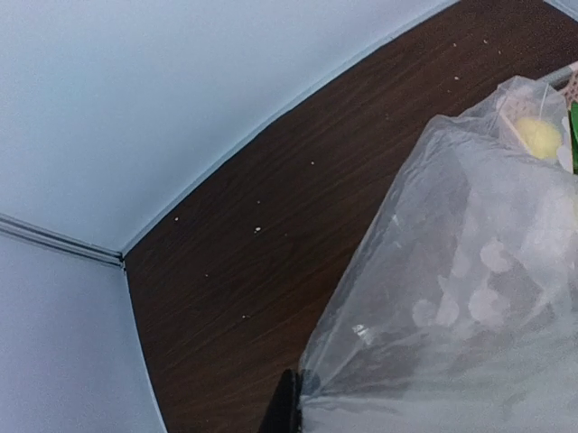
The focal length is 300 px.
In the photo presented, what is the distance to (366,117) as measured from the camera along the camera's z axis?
461 millimetres

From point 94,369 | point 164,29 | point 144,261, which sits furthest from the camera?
point 144,261

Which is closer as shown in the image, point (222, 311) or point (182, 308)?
point (222, 311)

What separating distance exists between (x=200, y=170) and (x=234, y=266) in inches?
9.10

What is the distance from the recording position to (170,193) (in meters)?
0.615

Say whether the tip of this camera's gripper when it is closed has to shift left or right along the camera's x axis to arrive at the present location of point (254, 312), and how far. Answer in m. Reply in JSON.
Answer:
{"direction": "left", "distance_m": 0.065}

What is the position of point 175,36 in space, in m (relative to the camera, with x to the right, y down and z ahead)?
(-0.182, -0.285, 0.372)

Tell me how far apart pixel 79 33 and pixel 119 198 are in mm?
350

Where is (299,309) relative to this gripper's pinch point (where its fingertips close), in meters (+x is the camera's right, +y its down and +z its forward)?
(0.003, 0.065, 0.323)

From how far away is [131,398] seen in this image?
48.3 centimetres

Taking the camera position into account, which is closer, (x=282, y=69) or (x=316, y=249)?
(x=316, y=249)

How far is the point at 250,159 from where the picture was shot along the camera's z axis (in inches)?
21.62

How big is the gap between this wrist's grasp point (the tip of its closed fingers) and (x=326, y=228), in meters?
0.348

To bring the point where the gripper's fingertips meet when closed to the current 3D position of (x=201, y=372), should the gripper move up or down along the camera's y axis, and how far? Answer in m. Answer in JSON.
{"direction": "down", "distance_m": 0.196}

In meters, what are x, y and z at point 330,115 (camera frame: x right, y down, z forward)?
(0.059, -0.188, 0.494)

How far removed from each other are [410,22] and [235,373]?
2.345ft

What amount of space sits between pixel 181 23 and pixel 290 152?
0.278 metres

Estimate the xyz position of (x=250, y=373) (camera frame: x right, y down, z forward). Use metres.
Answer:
(-0.069, 0.222, 0.418)

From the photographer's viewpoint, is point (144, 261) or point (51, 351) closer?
point (51, 351)

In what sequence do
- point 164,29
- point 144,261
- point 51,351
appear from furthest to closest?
1. point 144,261
2. point 51,351
3. point 164,29

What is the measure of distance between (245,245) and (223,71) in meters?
0.295

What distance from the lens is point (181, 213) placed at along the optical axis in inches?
23.51

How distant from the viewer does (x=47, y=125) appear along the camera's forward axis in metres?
0.368

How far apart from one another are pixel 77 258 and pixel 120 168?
27.6 cm

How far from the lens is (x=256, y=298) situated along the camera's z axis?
1.487 ft

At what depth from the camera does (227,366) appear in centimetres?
44.0

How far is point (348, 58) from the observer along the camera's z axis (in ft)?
1.695
